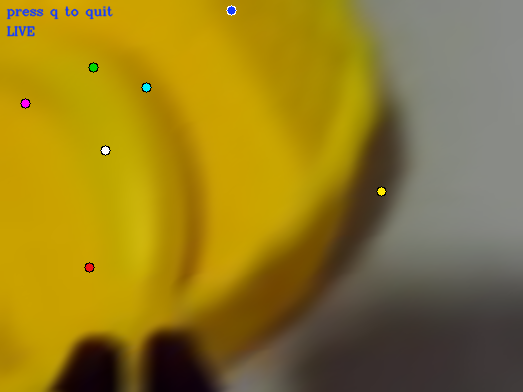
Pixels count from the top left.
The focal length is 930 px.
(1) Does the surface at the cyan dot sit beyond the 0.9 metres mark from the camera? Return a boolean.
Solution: False
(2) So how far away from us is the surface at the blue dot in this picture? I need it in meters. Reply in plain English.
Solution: Maybe 0.346 metres.
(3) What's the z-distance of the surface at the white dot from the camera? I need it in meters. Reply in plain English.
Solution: Looks like 0.343 metres.
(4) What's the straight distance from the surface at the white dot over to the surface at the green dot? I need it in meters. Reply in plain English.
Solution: Roughly 0.036 metres in a straight line.
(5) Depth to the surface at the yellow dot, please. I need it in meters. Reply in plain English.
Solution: Around 0.323 metres.
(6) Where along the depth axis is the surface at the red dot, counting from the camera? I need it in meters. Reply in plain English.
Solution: Looks like 0.333 metres.
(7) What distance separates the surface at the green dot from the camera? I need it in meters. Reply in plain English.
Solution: Looks like 0.355 metres.
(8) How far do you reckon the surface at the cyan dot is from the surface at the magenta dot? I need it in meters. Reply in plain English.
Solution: Around 0.051 metres.
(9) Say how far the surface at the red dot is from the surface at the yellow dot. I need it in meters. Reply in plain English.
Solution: About 0.109 metres apart.
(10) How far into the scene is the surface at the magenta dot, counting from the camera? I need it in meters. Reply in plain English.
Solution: Roughly 0.360 metres.
